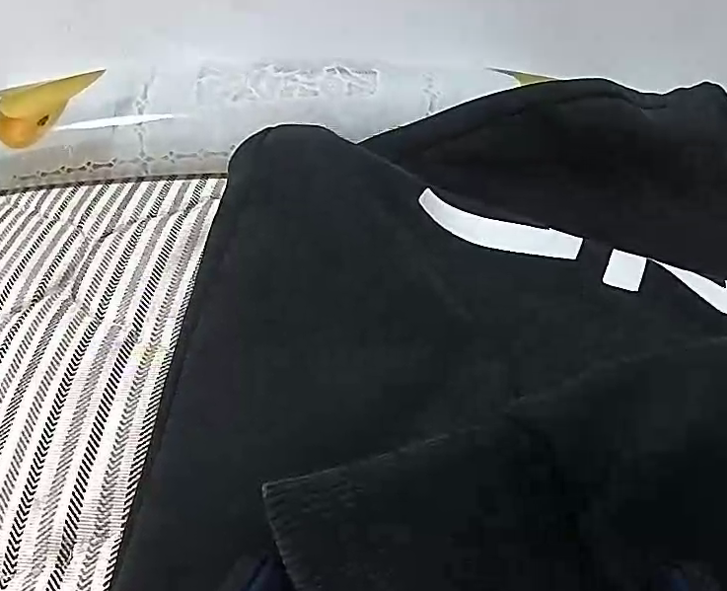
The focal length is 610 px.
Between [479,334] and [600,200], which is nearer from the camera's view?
[479,334]

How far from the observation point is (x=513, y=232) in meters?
0.19

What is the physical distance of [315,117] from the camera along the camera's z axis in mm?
252

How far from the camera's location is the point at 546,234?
196 millimetres

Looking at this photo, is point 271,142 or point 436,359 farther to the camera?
point 271,142

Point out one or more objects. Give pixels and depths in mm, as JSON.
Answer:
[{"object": "rolled white cover", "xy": [188, 122], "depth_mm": 251}, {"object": "black sweatshirt", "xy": [386, 339], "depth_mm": 155}]

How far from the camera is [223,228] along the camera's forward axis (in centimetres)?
18.8

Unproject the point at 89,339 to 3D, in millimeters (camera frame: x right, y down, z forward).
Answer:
(-92, 11, 187)

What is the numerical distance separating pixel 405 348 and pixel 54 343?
12.0 cm

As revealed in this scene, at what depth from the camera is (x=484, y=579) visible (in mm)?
98

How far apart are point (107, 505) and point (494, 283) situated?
0.12 meters

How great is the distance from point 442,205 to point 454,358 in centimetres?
6.2

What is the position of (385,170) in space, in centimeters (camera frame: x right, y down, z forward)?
(0.6, -4.1, 19.5)

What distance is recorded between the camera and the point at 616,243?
20.4 centimetres

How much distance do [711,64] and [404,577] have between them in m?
0.32

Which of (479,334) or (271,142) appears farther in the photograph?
(271,142)

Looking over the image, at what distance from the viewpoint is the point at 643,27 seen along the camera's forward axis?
11.00 inches

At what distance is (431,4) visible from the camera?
0.28 metres
